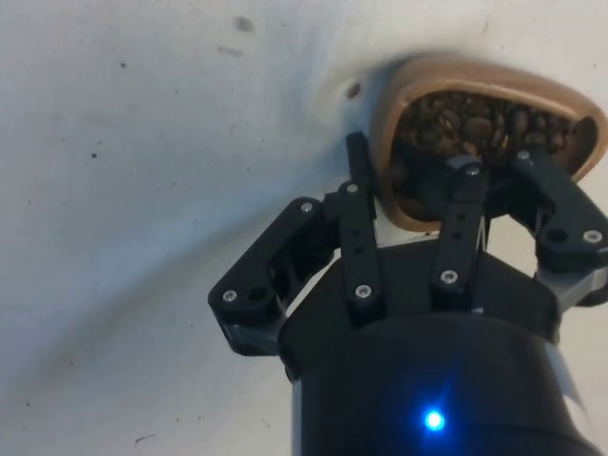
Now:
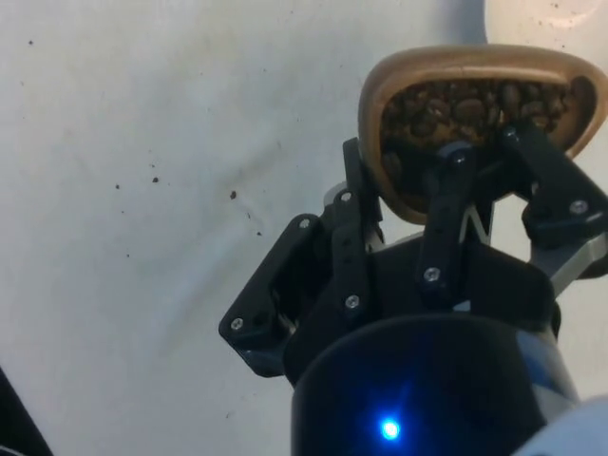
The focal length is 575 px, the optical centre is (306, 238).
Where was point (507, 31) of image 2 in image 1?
out of view
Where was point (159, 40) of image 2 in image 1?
out of view
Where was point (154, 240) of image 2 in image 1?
[155, 141]
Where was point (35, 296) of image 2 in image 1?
out of view
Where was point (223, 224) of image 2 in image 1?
[300, 149]
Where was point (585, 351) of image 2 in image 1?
out of view
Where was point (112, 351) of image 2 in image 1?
out of view
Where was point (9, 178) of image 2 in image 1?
out of view
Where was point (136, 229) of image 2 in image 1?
[129, 109]
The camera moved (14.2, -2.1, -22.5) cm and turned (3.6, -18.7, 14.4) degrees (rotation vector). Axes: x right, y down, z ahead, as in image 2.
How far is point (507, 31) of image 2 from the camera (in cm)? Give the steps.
In image 1: out of view, so can't triangulate
Depth by eye ~ 36.7 cm
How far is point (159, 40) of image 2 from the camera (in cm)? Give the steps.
In image 1: out of view, so can't triangulate
Depth by eye ~ 39.7 cm
